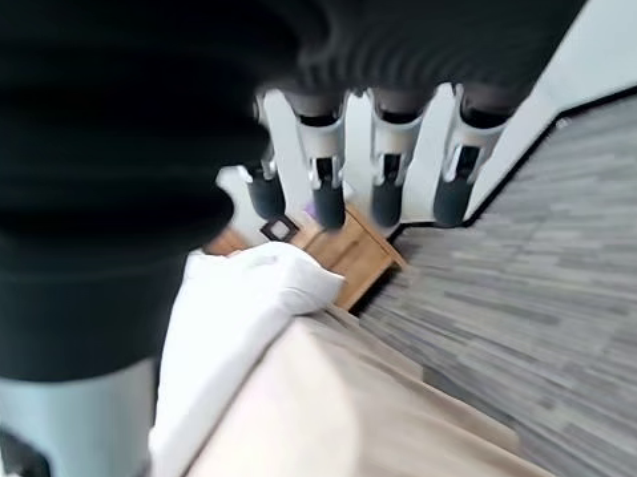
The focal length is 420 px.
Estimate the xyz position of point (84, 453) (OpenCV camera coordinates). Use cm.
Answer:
(-3.7, 3.4, 6.4)

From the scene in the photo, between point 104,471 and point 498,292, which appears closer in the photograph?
point 104,471

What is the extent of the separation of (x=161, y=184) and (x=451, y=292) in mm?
1424

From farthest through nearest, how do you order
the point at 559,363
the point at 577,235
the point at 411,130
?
the point at 577,235 > the point at 559,363 > the point at 411,130

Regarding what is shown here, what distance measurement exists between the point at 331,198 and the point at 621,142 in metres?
1.460

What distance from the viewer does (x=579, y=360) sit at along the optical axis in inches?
32.20

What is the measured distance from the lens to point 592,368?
0.781m

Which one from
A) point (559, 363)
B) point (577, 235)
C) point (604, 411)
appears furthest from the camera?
point (577, 235)

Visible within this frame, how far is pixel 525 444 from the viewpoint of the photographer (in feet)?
2.513

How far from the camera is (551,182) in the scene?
4.709 feet

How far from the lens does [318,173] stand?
16.9cm

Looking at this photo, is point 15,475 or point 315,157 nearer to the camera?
point 15,475

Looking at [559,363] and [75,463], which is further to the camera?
[559,363]

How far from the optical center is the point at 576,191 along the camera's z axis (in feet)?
4.189

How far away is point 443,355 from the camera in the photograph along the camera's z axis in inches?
45.95

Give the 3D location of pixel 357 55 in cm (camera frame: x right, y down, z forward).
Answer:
(0.7, -3.0, 7.3)

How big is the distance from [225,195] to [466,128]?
0.288ft

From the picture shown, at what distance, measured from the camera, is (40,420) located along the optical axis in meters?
0.061

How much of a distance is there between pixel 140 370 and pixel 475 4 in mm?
76

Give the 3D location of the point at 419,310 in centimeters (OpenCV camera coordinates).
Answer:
(36.2, 25.6, 146.3)

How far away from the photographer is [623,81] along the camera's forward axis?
150.3 cm

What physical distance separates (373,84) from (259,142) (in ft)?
0.092
